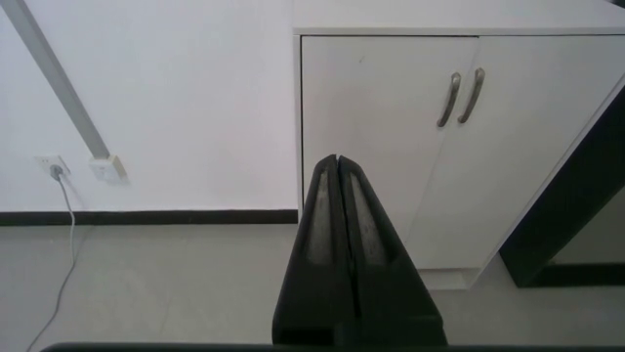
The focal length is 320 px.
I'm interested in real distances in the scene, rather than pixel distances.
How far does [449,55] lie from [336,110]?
18.1 centimetres

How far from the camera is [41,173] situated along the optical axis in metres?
0.99

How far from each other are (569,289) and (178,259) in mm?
1280

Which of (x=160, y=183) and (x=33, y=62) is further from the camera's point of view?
(x=160, y=183)

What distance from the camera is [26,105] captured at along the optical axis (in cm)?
82.7

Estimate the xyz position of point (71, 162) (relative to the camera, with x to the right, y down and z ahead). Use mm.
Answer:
(-723, -49, 962)

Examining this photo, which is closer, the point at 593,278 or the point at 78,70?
the point at 78,70

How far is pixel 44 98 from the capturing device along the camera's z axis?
0.81m

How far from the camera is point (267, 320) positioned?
3.075 feet

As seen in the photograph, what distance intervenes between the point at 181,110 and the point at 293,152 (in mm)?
322

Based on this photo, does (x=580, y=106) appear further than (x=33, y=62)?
No

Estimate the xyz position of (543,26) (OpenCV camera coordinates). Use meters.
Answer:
(0.327, -0.213, 0.447)

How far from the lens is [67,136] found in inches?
35.30

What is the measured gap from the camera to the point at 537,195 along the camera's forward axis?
27.22 inches

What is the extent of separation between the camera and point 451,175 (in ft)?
2.09

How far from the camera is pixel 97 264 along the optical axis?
105.2 centimetres

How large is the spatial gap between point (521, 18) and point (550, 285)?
91.9 centimetres
